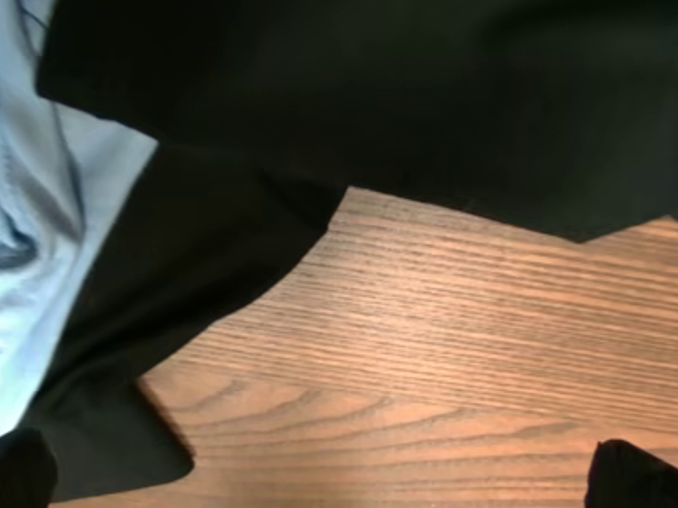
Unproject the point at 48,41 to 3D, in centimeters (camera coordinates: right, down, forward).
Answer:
(-7.5, -5.5, 14.3)

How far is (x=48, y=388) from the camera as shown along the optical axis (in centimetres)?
21.6

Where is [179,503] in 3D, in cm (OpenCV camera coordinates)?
(-7.9, 12.3, 27.6)

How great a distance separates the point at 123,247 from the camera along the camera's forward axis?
187 millimetres

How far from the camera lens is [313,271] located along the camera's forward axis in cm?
20.3

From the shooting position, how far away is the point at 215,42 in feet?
0.490

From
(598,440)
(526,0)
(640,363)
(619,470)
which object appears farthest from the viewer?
(598,440)

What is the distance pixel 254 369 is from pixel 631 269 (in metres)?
0.145

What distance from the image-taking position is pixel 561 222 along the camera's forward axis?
19.1cm

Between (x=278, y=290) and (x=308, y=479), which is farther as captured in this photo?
(x=308, y=479)

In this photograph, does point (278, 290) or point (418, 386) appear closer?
point (278, 290)

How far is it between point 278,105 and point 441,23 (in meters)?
0.050

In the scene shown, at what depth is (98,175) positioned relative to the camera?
6.74 inches

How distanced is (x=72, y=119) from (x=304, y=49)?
6.9 centimetres

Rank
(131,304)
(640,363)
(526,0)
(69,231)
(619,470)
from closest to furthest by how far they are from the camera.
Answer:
(619,470)
(526,0)
(69,231)
(131,304)
(640,363)

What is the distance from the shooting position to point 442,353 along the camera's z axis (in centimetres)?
22.3

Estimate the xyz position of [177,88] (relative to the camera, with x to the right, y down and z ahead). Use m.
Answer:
(-0.044, -0.046, 0.155)

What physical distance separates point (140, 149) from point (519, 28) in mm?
113

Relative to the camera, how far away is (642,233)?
0.194m

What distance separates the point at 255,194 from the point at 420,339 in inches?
3.46

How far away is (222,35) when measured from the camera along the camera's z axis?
5.84 inches

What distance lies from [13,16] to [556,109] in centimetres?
15.0

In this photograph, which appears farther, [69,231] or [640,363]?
[640,363]
